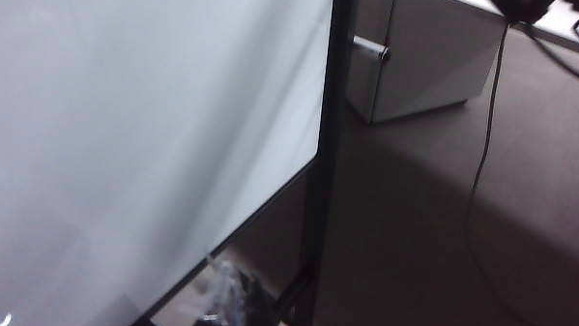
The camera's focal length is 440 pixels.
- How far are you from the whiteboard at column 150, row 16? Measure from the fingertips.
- 25.3 centimetres
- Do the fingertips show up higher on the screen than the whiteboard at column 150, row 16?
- no
